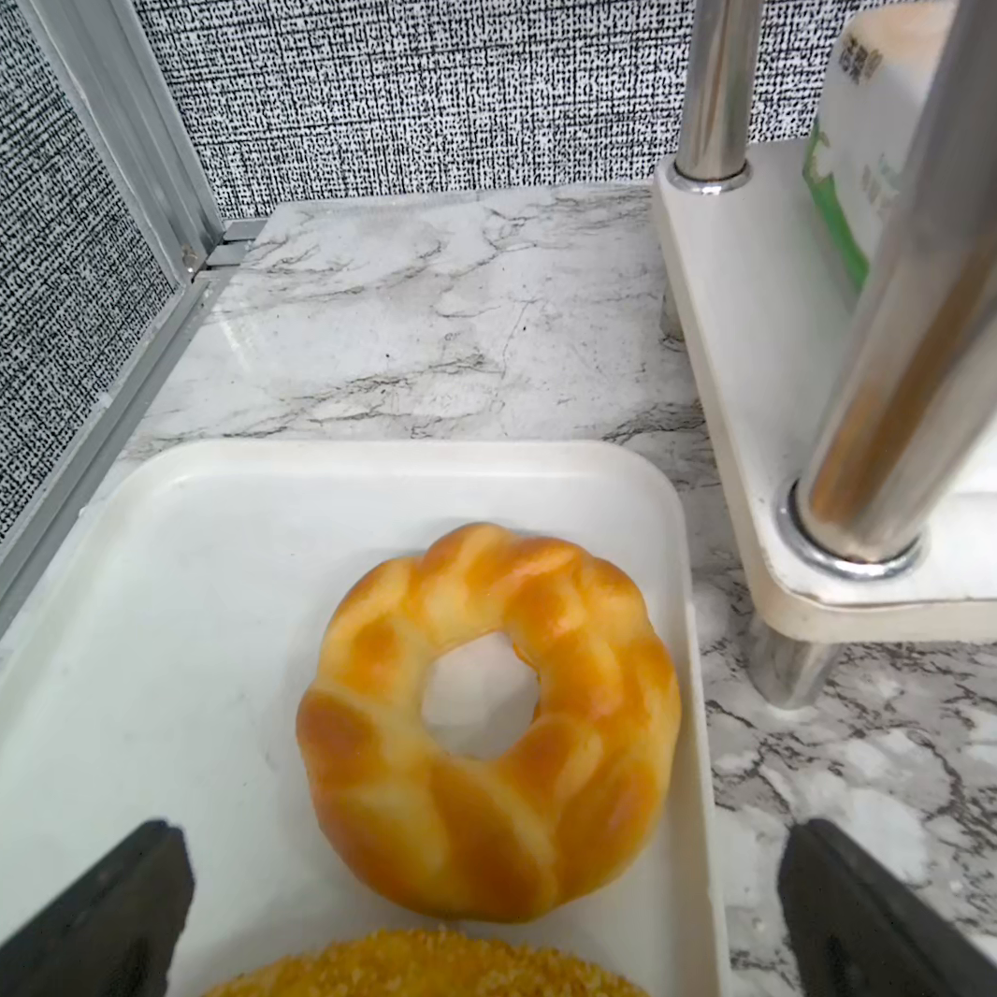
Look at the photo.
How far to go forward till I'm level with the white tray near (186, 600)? Close to 123 millimetres.
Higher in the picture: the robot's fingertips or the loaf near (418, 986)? In the picture, the robot's fingertips appear higher than the loaf near (418, 986).
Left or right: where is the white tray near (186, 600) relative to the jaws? From what I can see, left.
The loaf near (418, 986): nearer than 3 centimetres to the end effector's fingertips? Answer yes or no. No
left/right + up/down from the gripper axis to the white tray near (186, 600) Move 102 millimetres to the left and 47 millimetres down.
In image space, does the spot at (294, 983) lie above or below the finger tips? The spot at (294, 983) appears below the finger tips in the picture.
